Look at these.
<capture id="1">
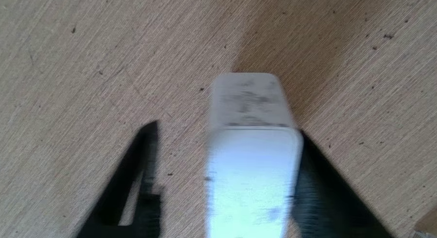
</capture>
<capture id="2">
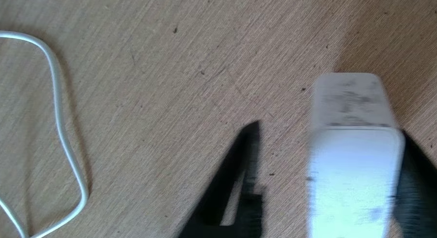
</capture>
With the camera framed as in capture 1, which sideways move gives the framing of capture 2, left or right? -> left
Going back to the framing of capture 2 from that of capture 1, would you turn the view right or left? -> left
